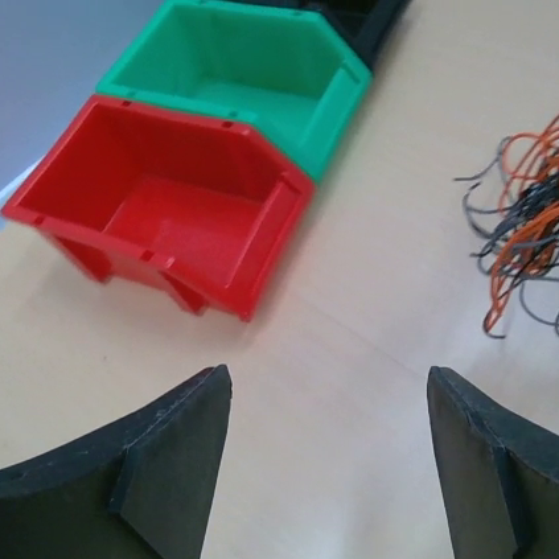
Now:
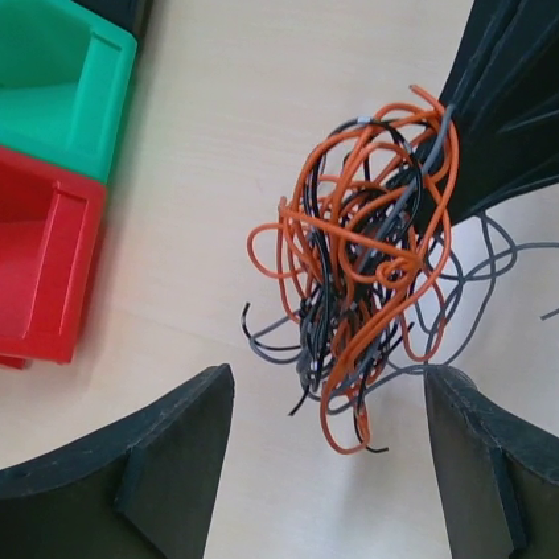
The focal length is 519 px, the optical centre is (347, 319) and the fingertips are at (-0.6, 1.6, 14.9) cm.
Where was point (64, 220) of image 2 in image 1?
[279, 204]
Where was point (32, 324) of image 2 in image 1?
[233, 280]
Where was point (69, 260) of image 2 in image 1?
[273, 239]
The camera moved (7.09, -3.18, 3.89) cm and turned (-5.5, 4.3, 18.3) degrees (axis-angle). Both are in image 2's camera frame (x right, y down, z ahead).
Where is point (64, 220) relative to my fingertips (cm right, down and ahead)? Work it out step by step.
Same point in image 1: (279, 204)
Lens distortion: small
With the camera's turn undone = (279, 204) rotated by (5.5, -4.3, -18.3) degrees = (195, 184)
Shift in x = 195 - 64 = 131 px
Pixels from centre = 195 - 347 = -152 px
Depth = (focal length * move right - pixels from centre * move ahead) / shift = (519 * 7.09 - (-152) * 3.89) / 131 = (3679.71 - (-591.28)) / 131 = 4270.99 / 131 = 32.6 cm
Right of the camera: about -18.0 cm
Down from the camera: about -6.3 cm
From the fingertips = (right, down, depth) - fingertips = (-18.0, -6.3, 32.6) - (-0.6, 1.6, 14.9) = (-17.4, -7.9, 17.7) cm
Between the fingers? no
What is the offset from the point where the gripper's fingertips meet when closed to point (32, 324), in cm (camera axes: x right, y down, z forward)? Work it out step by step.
Same point in image 1: (233, 280)
Lens distortion: small
With the camera's turn undone = (233, 280) rotated by (5.5, -4.3, -18.3) degrees = (176, 274)
Shift in x = 176 - 32 = 144 px
Pixels from centre = 176 - 347 = -171 px
Depth = (focal length * move right - pixels from centre * move ahead) / shift = (519 * 7.09 - (-171) * 3.89) / 144 = (3679.71 - (-665.19)) / 144 = 4344.9 / 144 = 30.2 cm
Right of the camera: about -18.6 cm
Down from the camera: about 0.3 cm
From the fingertips = (right, down, depth) - fingertips = (-18.6, 0.3, 30.2) - (-0.6, 1.6, 14.9) = (-18.0, -1.3, 15.3) cm
Between the fingers? no
